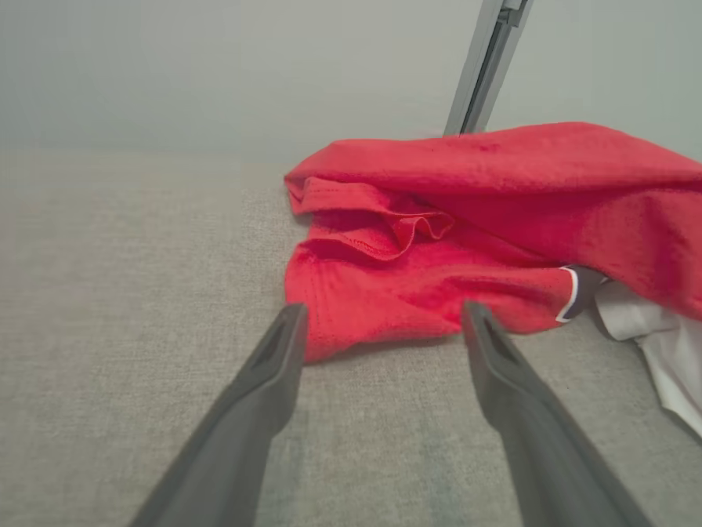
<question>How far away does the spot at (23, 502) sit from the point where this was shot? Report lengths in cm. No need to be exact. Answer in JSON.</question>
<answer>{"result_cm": 10}</answer>
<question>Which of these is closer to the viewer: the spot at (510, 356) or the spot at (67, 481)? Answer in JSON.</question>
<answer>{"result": "spot at (510, 356)"}</answer>
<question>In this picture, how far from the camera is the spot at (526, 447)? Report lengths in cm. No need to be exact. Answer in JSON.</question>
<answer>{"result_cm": 6}</answer>
